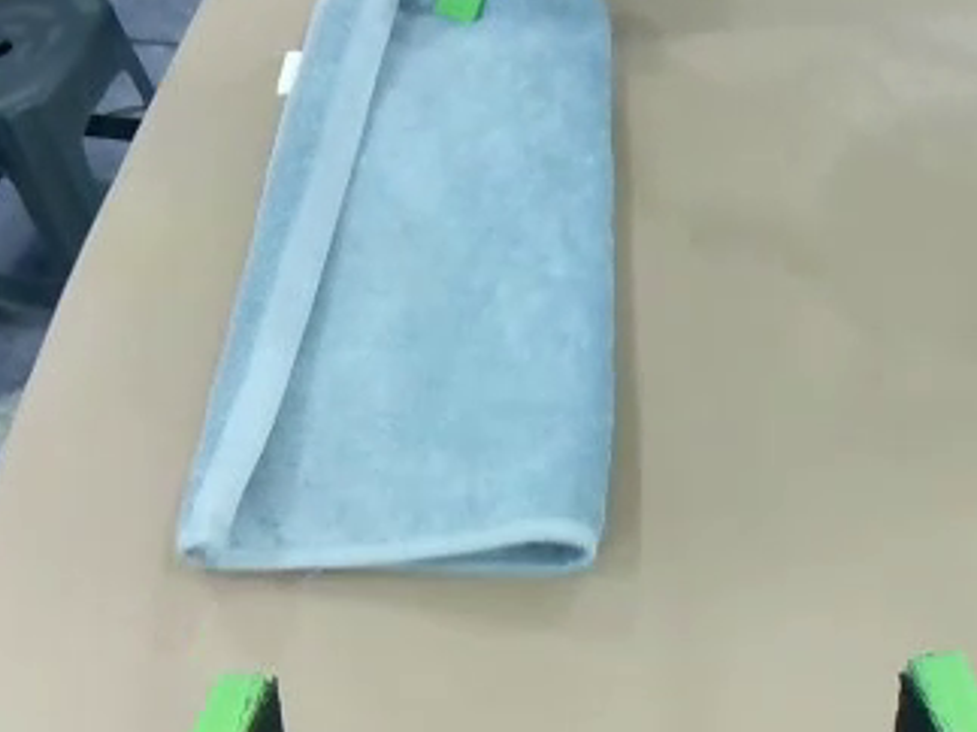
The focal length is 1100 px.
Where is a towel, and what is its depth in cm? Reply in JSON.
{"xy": [415, 373], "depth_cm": 43.1}
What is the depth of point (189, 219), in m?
0.47
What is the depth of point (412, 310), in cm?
44.8
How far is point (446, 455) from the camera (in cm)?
41.2
